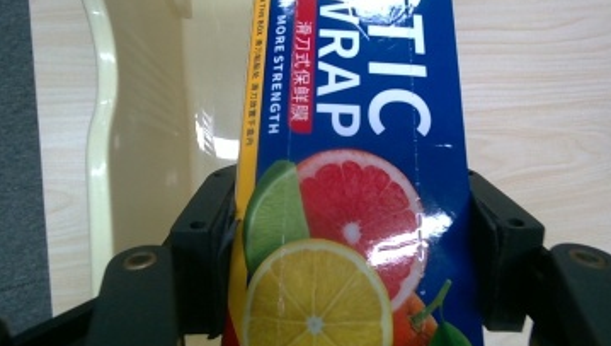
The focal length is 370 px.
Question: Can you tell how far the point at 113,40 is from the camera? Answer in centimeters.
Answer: Estimated at 18.0 cm.

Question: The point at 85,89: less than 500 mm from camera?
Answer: Yep

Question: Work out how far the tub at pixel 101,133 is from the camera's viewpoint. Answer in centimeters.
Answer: Roughly 16.7 cm from the viewpoint.

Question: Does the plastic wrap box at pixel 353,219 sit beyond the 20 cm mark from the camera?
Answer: Nope

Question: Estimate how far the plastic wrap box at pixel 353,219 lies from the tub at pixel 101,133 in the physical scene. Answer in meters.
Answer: The distance is about 0.137 m.

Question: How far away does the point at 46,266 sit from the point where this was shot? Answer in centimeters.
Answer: 94.9 cm, roughly.

